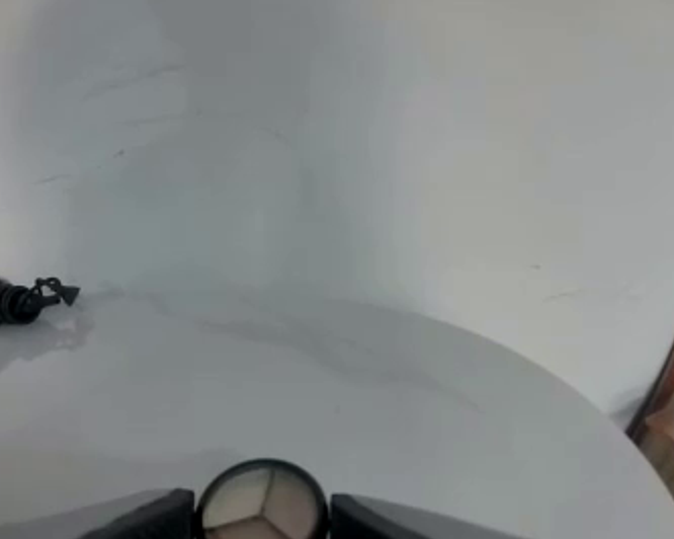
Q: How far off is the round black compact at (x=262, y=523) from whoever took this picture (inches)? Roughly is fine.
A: 3
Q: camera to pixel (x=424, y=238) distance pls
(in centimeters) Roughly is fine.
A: 43
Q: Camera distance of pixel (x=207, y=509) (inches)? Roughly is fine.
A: 3
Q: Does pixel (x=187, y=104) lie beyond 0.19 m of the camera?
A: yes
